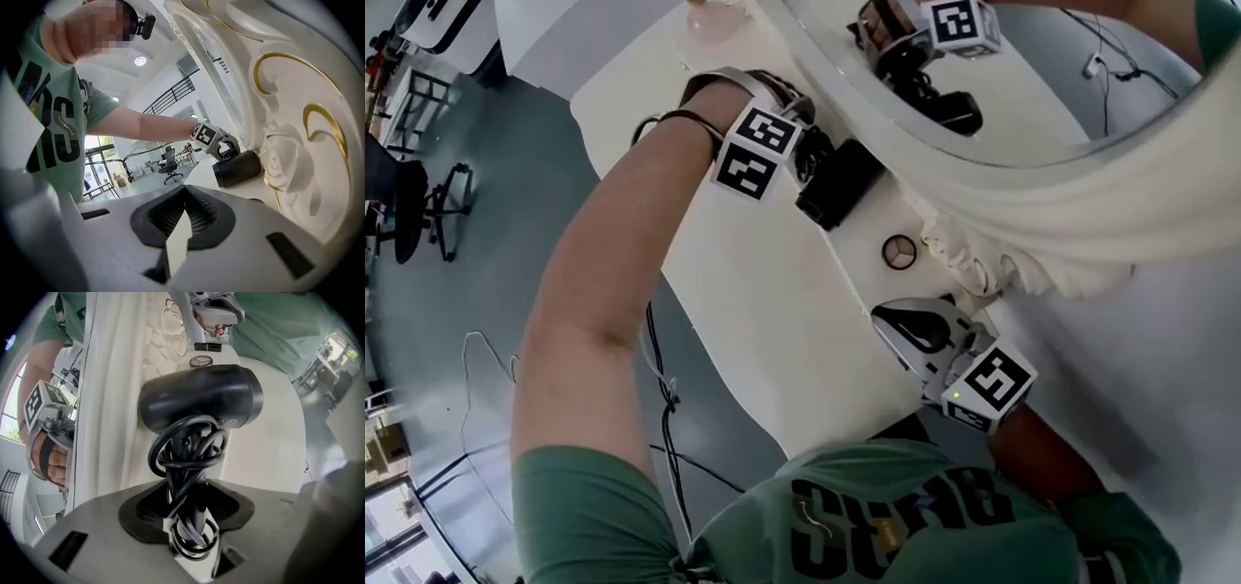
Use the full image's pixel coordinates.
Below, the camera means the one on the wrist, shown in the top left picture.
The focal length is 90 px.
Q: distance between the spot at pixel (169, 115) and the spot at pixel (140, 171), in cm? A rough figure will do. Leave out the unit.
437
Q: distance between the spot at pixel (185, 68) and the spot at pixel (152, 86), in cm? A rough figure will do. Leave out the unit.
221
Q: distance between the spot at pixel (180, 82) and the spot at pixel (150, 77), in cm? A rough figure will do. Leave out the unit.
217
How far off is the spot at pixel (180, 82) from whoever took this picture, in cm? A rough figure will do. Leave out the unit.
342
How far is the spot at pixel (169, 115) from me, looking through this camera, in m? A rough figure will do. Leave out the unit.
3.92
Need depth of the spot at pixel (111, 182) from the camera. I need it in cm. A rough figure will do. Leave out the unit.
412
